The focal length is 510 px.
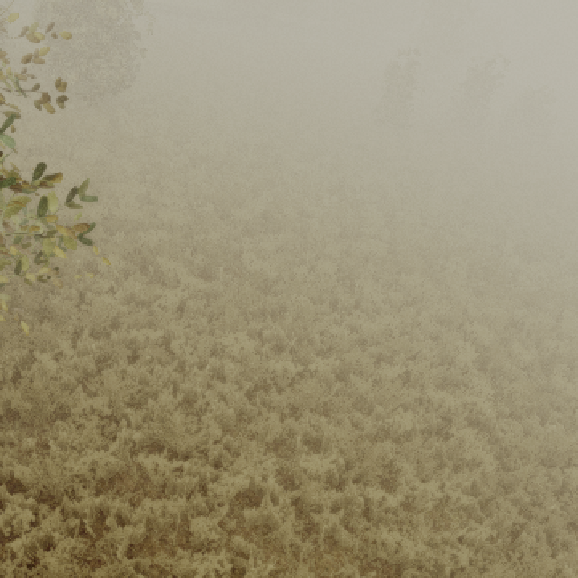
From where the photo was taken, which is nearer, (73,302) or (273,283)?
(73,302)

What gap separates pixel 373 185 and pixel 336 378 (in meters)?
10.5

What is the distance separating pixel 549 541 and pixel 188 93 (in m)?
18.7

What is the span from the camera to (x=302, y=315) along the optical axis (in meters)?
10.0

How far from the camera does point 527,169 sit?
24637mm

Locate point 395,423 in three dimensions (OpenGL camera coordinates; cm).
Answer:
(178, -224, -822)

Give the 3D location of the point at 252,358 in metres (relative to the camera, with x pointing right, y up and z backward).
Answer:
(-0.58, -1.17, -8.34)

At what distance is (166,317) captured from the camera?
903 centimetres

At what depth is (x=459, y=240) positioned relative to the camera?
52.0 feet

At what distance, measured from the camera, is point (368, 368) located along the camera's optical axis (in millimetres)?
8979

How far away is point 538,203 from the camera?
21.5 metres

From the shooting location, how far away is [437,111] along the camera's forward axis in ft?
108

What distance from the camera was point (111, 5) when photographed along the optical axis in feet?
53.0

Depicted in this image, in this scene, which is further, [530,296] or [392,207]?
[392,207]

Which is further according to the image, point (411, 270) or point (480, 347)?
point (411, 270)

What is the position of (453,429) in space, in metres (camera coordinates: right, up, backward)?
(2.66, -2.28, -7.95)

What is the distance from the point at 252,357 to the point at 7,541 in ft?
13.4

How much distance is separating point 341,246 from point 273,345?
443 centimetres

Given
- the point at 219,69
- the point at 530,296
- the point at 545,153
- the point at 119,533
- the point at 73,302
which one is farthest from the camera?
the point at 545,153

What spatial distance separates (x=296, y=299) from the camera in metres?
10.4

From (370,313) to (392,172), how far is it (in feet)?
33.5

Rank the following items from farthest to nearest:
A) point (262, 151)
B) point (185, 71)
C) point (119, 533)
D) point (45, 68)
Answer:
point (185, 71), point (45, 68), point (262, 151), point (119, 533)
